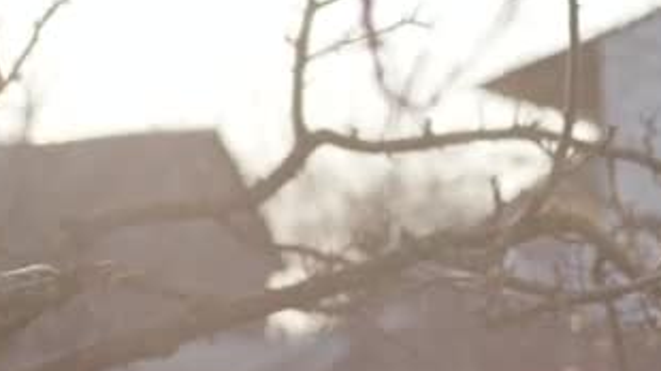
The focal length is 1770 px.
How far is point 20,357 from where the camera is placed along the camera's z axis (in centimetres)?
2508

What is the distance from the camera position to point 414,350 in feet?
21.3

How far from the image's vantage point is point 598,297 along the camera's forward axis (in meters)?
4.48

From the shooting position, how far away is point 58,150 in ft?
68.0

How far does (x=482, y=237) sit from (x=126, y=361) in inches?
43.5

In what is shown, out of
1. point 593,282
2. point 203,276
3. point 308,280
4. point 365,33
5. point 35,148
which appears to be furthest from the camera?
point 203,276

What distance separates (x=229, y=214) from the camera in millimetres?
6613

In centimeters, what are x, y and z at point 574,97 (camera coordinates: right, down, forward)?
(58, -21, 420)

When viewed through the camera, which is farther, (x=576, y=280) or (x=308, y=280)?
(x=576, y=280)

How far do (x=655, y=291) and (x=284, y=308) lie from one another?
41.0 inches

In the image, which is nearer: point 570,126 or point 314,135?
point 570,126

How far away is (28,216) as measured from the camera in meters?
20.7

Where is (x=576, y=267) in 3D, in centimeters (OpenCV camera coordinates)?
(85, 28, 614)

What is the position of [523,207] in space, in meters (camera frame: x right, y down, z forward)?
(0.55, 0.06, 5.02)

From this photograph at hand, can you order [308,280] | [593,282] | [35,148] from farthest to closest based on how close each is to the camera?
[35,148]
[593,282]
[308,280]

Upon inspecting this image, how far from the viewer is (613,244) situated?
569 centimetres

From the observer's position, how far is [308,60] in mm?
5519

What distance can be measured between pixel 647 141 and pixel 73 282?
8.58ft

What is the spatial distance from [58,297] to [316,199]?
30720 mm

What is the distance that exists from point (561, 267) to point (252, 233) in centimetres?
133

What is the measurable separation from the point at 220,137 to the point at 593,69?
673 inches

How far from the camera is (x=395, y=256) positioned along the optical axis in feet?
15.9

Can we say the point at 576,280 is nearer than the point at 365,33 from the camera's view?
No
